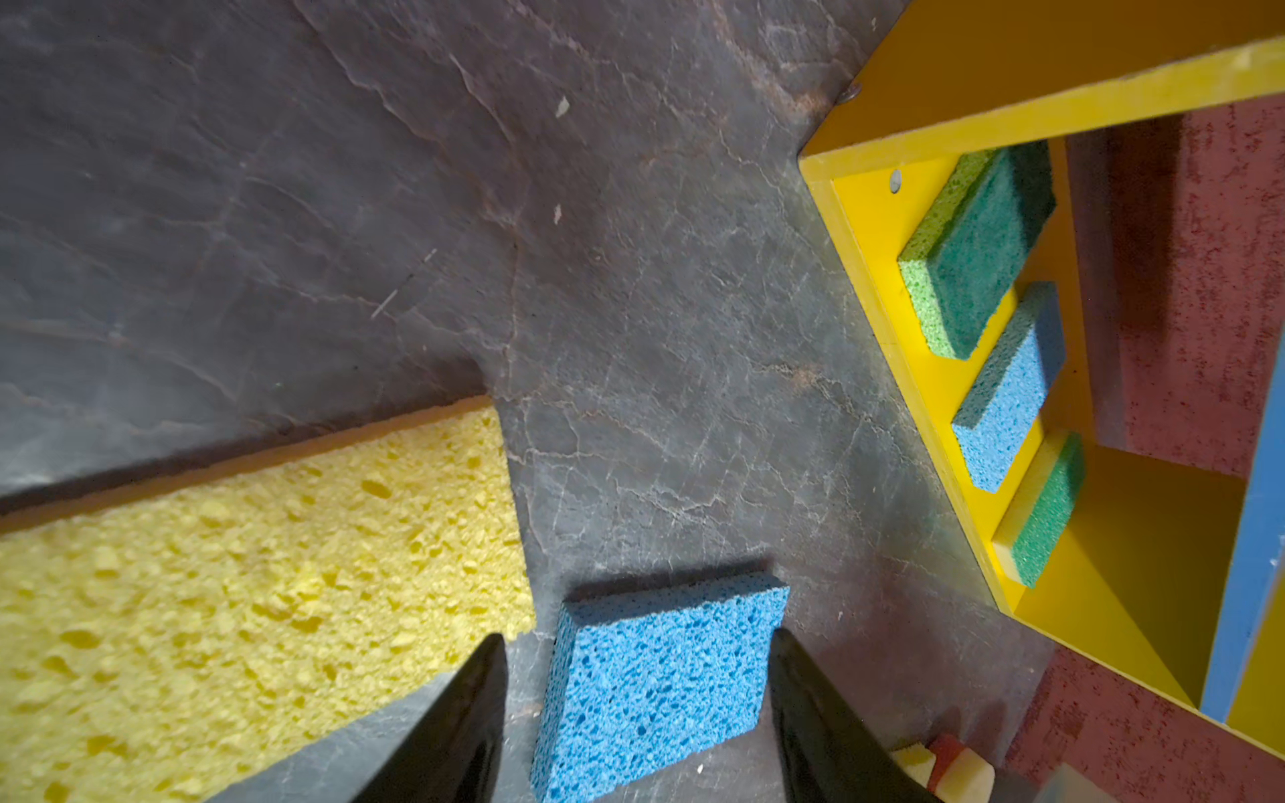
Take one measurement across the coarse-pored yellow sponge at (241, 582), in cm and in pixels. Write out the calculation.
Real span ≈ 7.6 cm
Edges: (211, 469), (287, 754)
Span in the image = sqrt((287 - 211)^2 + (754 - 469)^2) = 295 px
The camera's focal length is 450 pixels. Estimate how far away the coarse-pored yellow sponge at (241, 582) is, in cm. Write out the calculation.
Distance from the camera = focal length * real span / span in the image = 450 * 7.6 / 295 = 11.6 cm
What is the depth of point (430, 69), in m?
0.120
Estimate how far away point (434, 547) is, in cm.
13.2
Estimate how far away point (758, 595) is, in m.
0.219
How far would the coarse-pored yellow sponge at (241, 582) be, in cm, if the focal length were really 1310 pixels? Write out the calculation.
Distance from the camera = focal length * real span / span in the image = 1310 * 7.6 / 295 = 33.7 cm
